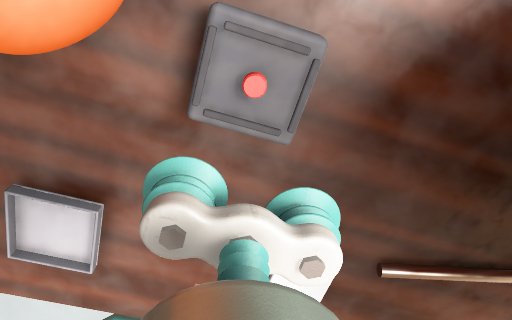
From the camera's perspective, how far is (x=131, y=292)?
39.6 centimetres

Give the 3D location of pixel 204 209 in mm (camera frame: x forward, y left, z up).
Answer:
(108, 17, -16)

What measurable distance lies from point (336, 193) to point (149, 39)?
0.737 ft

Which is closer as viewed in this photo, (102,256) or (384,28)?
(384,28)

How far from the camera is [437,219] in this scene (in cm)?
35.3

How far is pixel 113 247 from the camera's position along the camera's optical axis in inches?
14.33

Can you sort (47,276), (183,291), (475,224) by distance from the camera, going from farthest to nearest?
1. (47,276)
2. (475,224)
3. (183,291)

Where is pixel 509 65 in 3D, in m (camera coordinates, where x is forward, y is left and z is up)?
(0.279, -0.215, 0.080)

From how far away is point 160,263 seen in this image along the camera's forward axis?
376mm

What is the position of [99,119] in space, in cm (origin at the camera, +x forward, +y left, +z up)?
(29.6, 14.1, 3.6)

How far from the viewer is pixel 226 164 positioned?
1.045 ft

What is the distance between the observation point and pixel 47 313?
146.6 centimetres

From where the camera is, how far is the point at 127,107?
29.1cm

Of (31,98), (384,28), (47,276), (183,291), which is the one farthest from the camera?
(47,276)

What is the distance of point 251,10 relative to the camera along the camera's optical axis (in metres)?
0.257

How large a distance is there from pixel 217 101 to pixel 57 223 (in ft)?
0.728

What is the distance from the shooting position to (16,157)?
31.2 cm

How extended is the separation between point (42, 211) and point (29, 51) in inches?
8.50

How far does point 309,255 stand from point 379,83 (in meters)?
0.218

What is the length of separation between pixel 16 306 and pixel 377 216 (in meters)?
1.709

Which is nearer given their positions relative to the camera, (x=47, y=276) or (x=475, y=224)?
(x=475, y=224)

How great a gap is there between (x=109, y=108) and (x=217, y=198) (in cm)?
21.0

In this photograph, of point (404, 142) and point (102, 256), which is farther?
point (102, 256)
